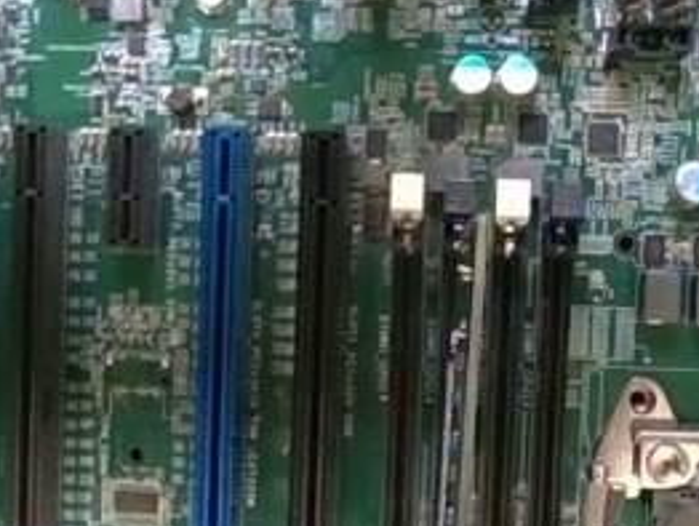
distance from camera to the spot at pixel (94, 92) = 23.2 cm
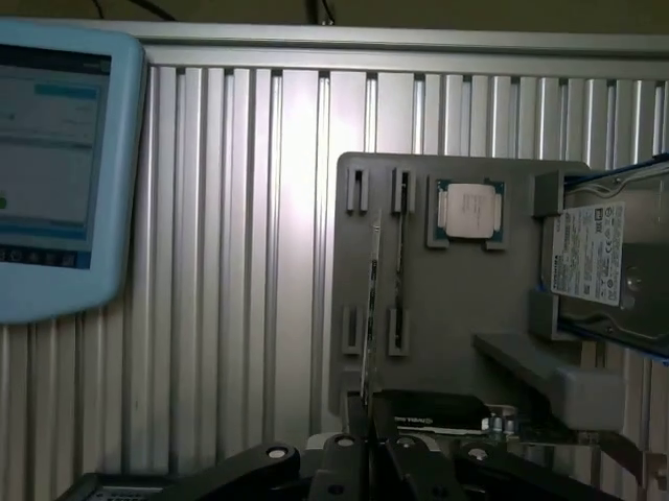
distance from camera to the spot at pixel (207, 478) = 8.9 cm
